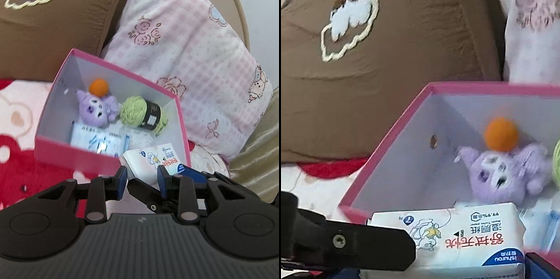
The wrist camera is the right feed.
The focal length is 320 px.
Please work out how wide the orange pom-pom at pixel column 501, row 133 is. Measure in cm. Reply in plain English. Answer: I'd estimate 4.4 centimetres.
Camera-to-orange pom-pom at pixel column 501, row 133 range? Measure in cm. Reply in plain English. Answer: Looks like 37.2 centimetres.
